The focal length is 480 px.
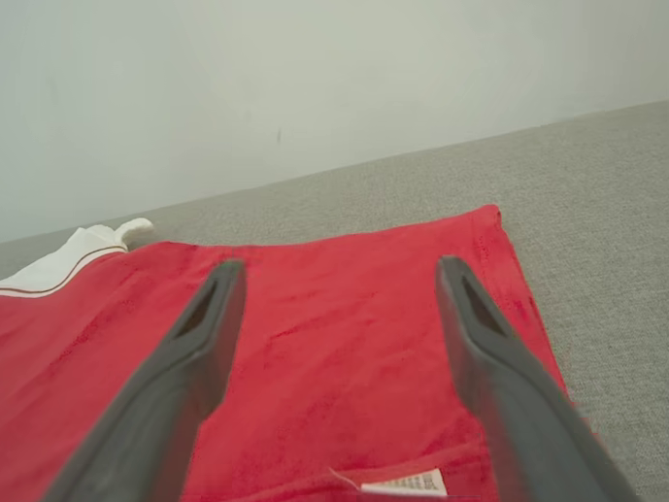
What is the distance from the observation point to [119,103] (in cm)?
64.1

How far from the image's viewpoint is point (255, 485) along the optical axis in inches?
7.46

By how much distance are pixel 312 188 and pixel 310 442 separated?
0.283 m

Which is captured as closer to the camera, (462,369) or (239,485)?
(462,369)

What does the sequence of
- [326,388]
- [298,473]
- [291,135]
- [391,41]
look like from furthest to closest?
[291,135] > [391,41] > [326,388] > [298,473]

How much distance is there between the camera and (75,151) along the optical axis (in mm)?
678

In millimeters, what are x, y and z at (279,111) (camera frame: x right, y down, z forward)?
(-71, -184, 634)

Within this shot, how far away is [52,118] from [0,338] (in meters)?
0.439

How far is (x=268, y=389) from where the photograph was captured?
0.748ft

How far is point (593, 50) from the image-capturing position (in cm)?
56.9

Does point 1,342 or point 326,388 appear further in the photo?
point 1,342

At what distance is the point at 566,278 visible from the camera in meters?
0.249

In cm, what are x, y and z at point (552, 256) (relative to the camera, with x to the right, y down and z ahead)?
(12.5, 0.3, 26.5)

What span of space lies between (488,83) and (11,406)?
583 mm

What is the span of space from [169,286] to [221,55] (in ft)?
1.289

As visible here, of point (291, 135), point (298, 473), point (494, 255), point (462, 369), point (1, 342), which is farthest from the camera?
point (291, 135)

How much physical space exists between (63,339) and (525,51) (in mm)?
573

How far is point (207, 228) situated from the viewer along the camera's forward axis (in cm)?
42.0

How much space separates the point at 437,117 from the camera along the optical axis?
623mm

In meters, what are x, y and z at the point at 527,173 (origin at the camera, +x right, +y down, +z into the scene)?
(0.149, -0.060, 0.359)

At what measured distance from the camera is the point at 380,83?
1.993 feet

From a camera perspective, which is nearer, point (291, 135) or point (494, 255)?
point (494, 255)

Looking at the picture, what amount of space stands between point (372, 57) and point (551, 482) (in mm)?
598
